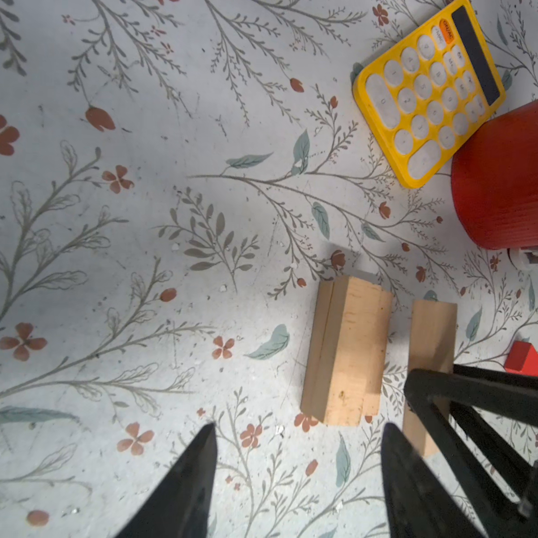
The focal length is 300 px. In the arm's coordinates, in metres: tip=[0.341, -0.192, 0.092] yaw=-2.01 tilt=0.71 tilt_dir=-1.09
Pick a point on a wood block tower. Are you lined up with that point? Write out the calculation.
Wood block tower: at (347, 349)
Going straight down, the gripper lands at: (227, 380)
Offset right in the image ≈ 0.058 m
Offset up in the image ≈ 0.016 m
Image right, in the arm's axes = (cos(yaw), sin(yaw)) = (cos(-2.01), sin(-2.01)) = (-0.425, -0.905)
Image up, in the arm's axes = (-sin(yaw), cos(yaw)) = (0.905, -0.425)
Move = offset right * image right + offset up * image up = 0.058 * (-0.425, -0.905) + 0.016 * (0.905, -0.425) = (-0.010, -0.059) m
Goal = tip + move = (0.341, -0.192) + (-0.010, -0.059) = (0.331, -0.251) m
Distance to move = sqrt((-0.010)^2 + (-0.059)^2) = 0.060 m
Lined up (within 0.02 m)? 0.060 >= 0.02, so no
